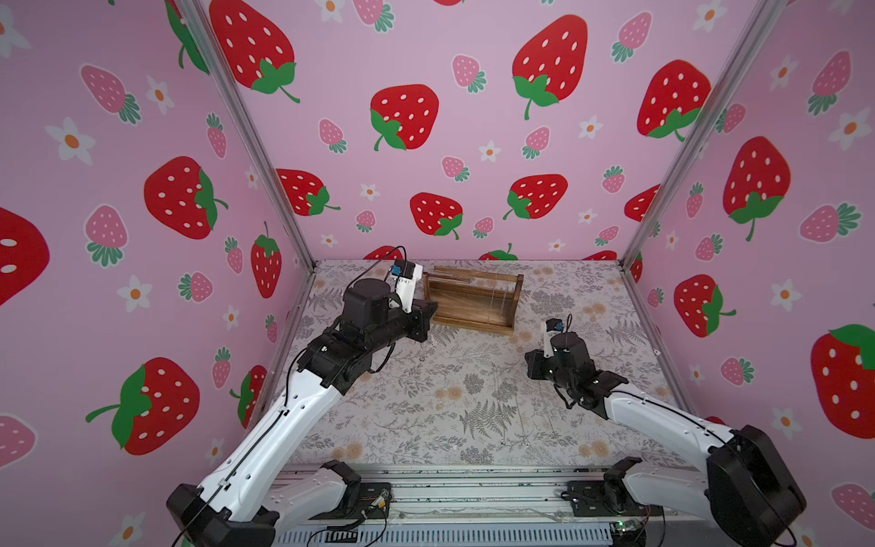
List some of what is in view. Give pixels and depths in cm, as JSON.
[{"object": "aluminium base rail", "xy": [434, 507], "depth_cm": 75.3}]
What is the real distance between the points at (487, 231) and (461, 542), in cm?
89.6
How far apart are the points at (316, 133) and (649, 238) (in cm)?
110.9
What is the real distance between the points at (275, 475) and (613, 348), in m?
0.93
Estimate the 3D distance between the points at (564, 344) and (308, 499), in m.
0.53
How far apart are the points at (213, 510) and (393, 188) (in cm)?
89.2
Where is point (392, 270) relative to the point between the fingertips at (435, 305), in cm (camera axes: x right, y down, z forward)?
-7.0, -6.5, -11.9
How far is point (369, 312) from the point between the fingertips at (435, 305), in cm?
21.4
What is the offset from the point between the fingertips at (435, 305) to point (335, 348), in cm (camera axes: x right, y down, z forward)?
-13.7, 5.7, -21.2
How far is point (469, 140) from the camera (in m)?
0.94
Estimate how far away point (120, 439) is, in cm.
55.9
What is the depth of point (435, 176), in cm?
101.5
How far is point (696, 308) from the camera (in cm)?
91.7
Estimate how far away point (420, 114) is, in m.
0.89
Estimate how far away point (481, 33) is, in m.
0.75
